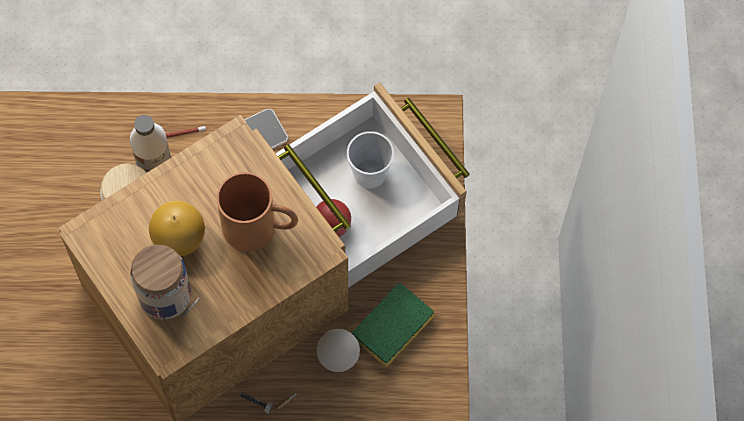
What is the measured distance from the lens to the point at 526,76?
360.9 cm

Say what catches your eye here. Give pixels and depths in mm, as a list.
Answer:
- bottle (148,143): 2636 mm
- sponge (393,324): 2653 mm

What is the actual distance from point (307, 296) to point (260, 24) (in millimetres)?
1274

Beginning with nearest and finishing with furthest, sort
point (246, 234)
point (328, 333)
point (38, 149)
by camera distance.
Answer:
point (246, 234)
point (328, 333)
point (38, 149)

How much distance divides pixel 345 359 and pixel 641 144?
55.8 cm

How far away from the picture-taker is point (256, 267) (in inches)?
97.11

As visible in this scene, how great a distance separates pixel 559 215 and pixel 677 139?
1307 mm

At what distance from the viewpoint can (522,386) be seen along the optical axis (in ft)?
10.972

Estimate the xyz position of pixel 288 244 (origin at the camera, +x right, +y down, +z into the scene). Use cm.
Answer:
(-12.3, 4.9, 248.1)

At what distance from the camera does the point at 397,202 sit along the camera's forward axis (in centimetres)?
274.0

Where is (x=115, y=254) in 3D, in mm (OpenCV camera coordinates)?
(-374, 65, 2472)

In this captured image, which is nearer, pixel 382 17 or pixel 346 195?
pixel 346 195

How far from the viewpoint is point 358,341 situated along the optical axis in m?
2.655

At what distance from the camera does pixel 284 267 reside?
8.094ft

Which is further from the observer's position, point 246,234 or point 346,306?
point 346,306

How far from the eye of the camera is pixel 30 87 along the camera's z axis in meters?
3.586

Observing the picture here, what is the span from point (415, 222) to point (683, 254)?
0.609 metres

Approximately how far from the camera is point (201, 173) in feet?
8.279
